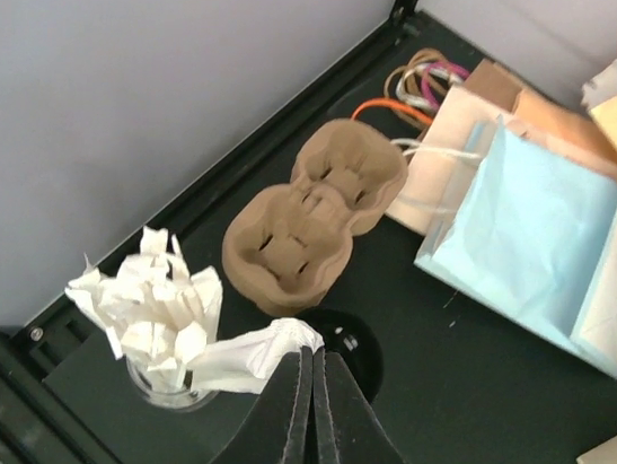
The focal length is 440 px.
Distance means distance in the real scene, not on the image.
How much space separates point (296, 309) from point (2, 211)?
0.238m

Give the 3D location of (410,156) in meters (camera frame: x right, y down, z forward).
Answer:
(0.126, -0.094, 0.546)

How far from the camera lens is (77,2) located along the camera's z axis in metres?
0.261

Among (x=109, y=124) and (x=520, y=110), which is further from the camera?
(x=520, y=110)

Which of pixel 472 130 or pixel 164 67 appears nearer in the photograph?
pixel 164 67

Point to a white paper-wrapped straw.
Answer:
[247,356]

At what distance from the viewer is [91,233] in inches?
17.64

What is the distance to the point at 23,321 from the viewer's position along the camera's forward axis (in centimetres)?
45.5

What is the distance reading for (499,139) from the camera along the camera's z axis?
0.501 meters

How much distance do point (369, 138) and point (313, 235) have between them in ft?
0.407

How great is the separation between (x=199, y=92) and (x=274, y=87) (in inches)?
6.04

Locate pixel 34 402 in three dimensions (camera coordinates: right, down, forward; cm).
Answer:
(-24.6, 15.2, 39.6)

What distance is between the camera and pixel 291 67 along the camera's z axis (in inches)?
22.22

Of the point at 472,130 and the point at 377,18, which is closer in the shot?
the point at 472,130

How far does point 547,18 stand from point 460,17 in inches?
5.14

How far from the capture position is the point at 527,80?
0.688 metres

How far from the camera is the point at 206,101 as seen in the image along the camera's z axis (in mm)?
454

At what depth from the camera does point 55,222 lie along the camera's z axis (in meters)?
0.390
